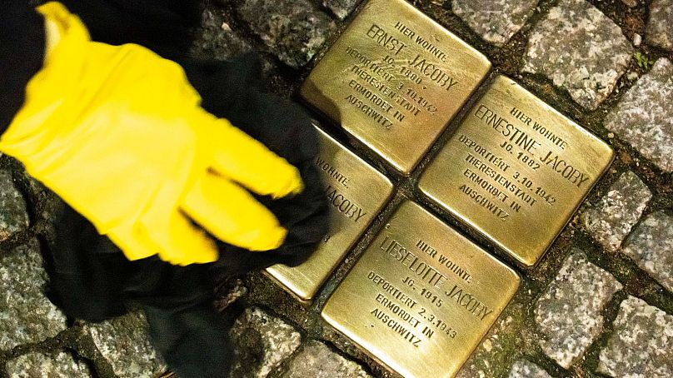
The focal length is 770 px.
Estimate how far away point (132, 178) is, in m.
0.44
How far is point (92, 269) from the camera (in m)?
0.50
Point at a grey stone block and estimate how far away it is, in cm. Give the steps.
Location: (573, 308)
Opposite edges: (555, 360), (590, 262)
Span in pixels = sqrt((590 - 555)^2 + (360 - 262)^2) = 104 px
True span ≈ 7.2 cm
Distance from the camera = focal length * true span / span in pixels = 770 * 7.2 / 104 = 53.3 cm
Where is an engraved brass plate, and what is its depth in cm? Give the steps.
Location: (515, 171)
Opposite edges: (422, 191), (610, 149)
Span in pixels = sqrt((610 - 422)^2 + (191 - 149)^2) = 193 px
True span ≈ 13.3 cm
Distance from the camera = focal length * true span / span in pixels = 770 * 13.3 / 193 = 53.1 cm
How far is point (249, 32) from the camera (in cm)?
56.2
